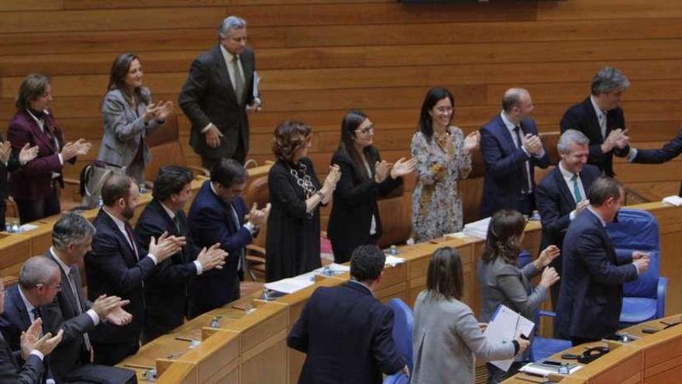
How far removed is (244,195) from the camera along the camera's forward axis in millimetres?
14185

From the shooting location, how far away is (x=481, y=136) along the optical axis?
13.3 m

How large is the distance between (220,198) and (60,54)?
574cm

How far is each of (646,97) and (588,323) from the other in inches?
287

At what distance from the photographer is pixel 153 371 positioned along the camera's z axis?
9.35 m

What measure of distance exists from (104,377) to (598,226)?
117 inches

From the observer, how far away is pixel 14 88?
1633 centimetres

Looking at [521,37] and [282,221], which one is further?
[521,37]

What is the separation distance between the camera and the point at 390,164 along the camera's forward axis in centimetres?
1234

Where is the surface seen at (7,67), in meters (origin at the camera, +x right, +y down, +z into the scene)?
(-2.38, -0.89, 16.34)

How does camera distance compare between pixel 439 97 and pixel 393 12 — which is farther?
pixel 393 12

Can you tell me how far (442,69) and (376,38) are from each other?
61cm

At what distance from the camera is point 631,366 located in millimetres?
10290

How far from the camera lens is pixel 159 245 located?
995cm

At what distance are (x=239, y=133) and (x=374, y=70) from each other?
278cm

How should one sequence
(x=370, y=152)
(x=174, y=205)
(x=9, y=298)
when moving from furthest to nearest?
1. (x=370, y=152)
2. (x=174, y=205)
3. (x=9, y=298)

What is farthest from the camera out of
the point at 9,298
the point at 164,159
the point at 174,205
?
the point at 164,159

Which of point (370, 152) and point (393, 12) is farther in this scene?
point (393, 12)

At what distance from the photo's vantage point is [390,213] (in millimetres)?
13079

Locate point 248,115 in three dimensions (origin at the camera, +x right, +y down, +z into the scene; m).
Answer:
(-0.68, -0.56, 16.71)

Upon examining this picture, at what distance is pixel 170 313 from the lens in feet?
34.7

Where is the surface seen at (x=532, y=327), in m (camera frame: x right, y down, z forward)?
(0.84, 0.59, 9.98)

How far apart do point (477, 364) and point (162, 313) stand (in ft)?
6.34
